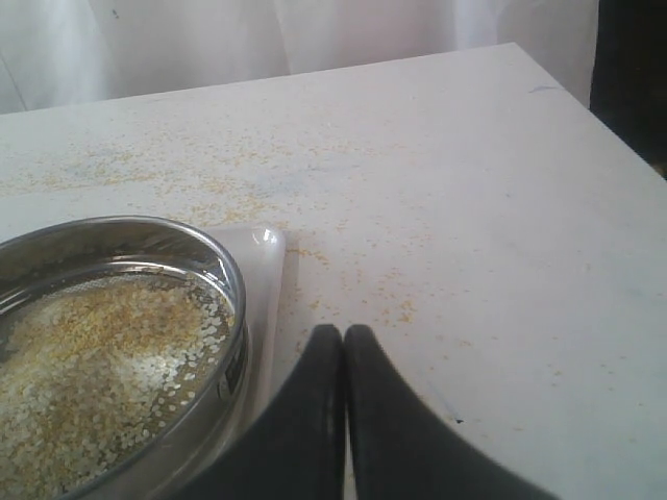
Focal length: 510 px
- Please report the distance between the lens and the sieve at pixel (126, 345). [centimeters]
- About 32.3 cm
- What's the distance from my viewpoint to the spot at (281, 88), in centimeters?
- About 65.5 cm
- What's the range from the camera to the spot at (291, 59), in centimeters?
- About 71.5 cm
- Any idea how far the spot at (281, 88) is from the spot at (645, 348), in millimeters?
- About 502 mm
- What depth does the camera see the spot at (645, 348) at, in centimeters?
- About 28.8 cm
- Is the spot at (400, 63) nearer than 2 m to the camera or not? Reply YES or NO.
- YES
